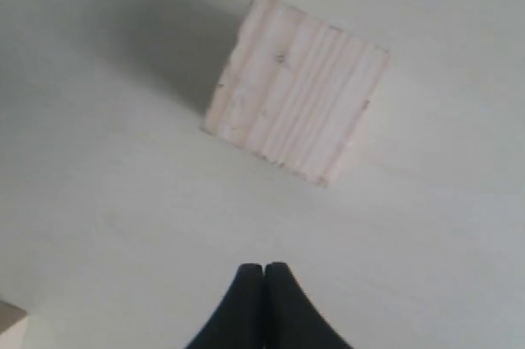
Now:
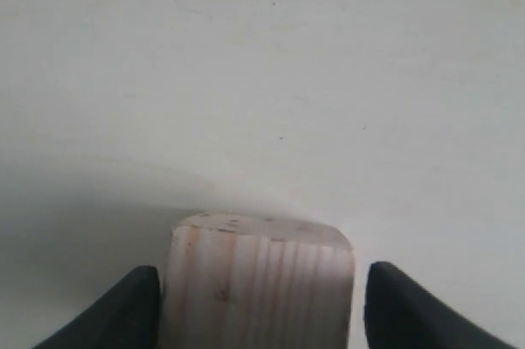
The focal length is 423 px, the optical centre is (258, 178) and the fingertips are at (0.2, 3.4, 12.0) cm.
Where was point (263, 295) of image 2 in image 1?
[311, 67]
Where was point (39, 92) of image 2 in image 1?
out of view
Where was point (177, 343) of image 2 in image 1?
[234, 85]
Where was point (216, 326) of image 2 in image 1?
[267, 80]
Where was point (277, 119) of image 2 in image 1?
out of view
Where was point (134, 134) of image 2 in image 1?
out of view
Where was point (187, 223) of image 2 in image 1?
out of view
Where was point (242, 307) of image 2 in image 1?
[292, 72]
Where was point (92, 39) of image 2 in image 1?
out of view
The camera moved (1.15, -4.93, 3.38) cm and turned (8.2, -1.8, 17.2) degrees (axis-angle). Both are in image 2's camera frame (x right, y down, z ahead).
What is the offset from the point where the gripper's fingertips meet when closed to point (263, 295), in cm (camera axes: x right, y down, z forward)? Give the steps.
Same point in image 1: (311, 67)
Lens distortion: small
Corrected for the turn = (311, 67) rotated by (-8.2, 1.8, -17.2) degrees = (297, 116)
Disparity in y = 116 − 295 = -179 px
Pixels from centre = 116 − 178 = -62 px
Depth = (focal length × move down − pixels from centre × move ahead) / disparity = (423 × (-4.93) − (-62) × 3.38) / (-179) = (-2085.39 − (-209.56)) / (-179) = -1875.83 / (-179) = 10.5 cm
Right of the camera = (x − centre x) × depth / focal length = (263 − 258) × 10.5 / 423 = 0.1 cm
Down from the camera = (y − centre y) × depth / focal length = (295 − 178) × 10.5 / 423 = 2.9 cm
From the fingertips = (right, down, depth) − fingertips = (0.1, 2.9, 10.5) − (0.2, 3.4, 12.0) = (-0.1, -0.5, -1.5) cm
If I closed now, would that point be between the fingertips? yes
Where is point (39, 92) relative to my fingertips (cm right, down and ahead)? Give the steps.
Same point in image 1: out of view, so can't triangulate
Estimated depth ≈ 16.2 cm
Right of the camera = (x − centre x) × depth / focal length = (39 − 258) × 16.2 / 423 = -8.4 cm
Down from the camera = (y − centre y) × depth / focal length = (92 − 178) × 16.2 / 423 = -3.3 cm
From the fingertips = (right, down, depth) − fingertips = (-8.4, -3.3, 16.2) − (0.2, 3.4, 12.0) = (-8.6, -6.7, 4.2) cm
If I closed now, would that point be between the fingertips? no
